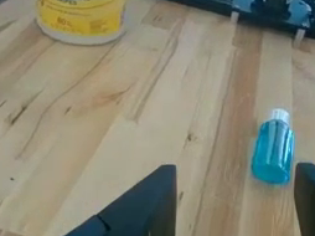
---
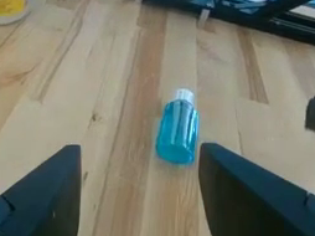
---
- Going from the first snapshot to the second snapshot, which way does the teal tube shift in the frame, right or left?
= left
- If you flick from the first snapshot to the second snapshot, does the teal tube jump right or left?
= left
